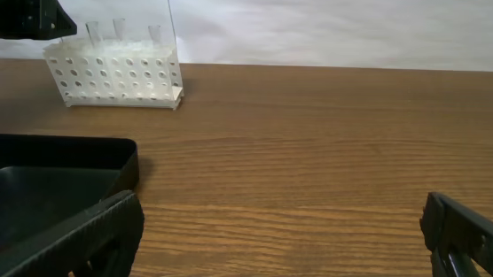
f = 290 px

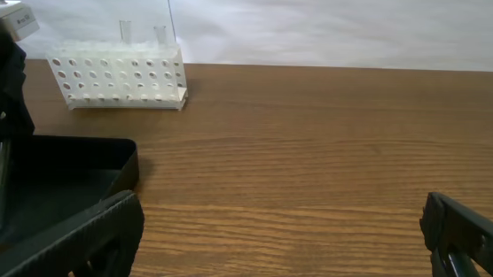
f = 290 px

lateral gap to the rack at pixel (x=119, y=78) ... Left by 268mm.
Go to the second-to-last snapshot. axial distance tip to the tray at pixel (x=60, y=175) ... 156mm.
